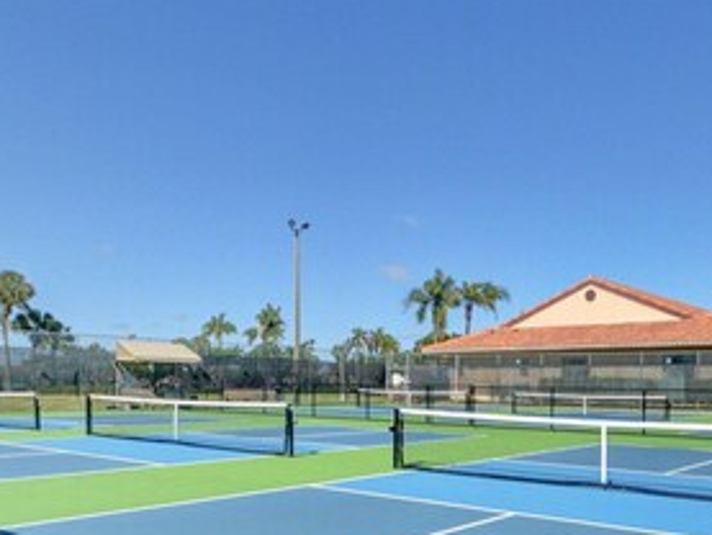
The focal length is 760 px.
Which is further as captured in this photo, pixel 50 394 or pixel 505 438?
pixel 50 394

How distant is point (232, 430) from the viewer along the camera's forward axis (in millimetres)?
21877

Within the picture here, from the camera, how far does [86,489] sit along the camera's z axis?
36.7 feet

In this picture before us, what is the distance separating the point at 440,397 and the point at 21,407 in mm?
18115

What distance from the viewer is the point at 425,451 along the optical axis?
1600 centimetres

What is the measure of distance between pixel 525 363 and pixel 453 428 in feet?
75.9

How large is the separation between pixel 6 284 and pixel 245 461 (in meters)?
69.0

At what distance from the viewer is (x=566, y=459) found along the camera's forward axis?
14.2m

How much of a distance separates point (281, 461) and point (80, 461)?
3679 millimetres

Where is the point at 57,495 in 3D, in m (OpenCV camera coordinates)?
(-3.99, 3.16, 10.73)

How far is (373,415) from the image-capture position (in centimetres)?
2897

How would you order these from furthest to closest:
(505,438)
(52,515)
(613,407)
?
(613,407), (505,438), (52,515)

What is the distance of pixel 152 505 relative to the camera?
9847mm

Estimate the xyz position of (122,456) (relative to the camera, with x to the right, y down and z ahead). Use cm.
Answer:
(-450, 380, 1539)

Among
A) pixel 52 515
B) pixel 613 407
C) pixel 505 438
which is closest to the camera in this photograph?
pixel 52 515

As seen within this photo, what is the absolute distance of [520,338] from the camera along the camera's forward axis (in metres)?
49.7

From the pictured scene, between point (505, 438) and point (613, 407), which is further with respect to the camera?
point (613, 407)

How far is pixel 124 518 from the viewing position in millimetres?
9002

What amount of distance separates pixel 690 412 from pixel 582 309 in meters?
20.8

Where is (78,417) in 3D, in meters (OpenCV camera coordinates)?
(-9.68, 5.55, 28.32)

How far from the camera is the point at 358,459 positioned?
1460 centimetres

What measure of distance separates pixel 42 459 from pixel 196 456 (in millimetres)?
2766

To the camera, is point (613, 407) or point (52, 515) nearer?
point (52, 515)
